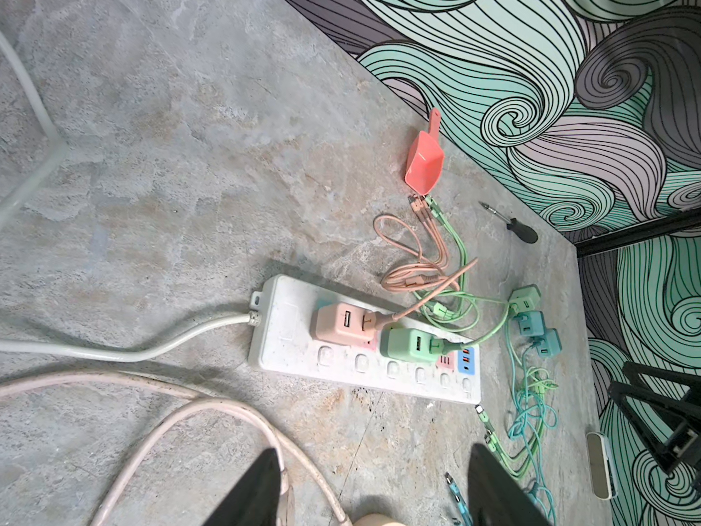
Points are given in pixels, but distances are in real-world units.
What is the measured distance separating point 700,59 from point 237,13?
24.30 inches

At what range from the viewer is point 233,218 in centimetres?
32.5

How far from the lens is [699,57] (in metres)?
0.437

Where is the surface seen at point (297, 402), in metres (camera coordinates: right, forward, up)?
(-0.048, 0.316, -0.122)

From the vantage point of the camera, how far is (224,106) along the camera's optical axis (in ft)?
1.148

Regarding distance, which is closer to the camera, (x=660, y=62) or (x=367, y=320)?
(x=367, y=320)

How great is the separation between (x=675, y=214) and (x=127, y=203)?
1.017 m

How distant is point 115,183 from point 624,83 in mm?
672

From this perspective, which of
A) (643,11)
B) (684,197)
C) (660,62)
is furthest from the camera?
(684,197)

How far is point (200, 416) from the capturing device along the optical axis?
0.887ft

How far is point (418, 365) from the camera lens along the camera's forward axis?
14.80 inches

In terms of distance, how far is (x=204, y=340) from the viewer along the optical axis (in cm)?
28.6

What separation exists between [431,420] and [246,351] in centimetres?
24.2

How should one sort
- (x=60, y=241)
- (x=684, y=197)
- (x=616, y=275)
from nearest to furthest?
(x=60, y=241), (x=684, y=197), (x=616, y=275)

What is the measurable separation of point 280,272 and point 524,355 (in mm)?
453

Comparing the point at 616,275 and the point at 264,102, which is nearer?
the point at 264,102

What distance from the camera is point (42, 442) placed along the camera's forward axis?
22.0 centimetres

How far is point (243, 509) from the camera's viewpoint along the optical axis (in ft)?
0.230

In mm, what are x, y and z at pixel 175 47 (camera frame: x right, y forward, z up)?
(-164, 335, 191)

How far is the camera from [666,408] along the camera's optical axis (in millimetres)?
293

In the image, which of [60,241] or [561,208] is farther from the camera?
[561,208]

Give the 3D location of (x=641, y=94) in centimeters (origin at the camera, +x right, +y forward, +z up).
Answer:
(45.9, 49.9, 24.8)

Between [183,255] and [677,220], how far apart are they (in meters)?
0.982
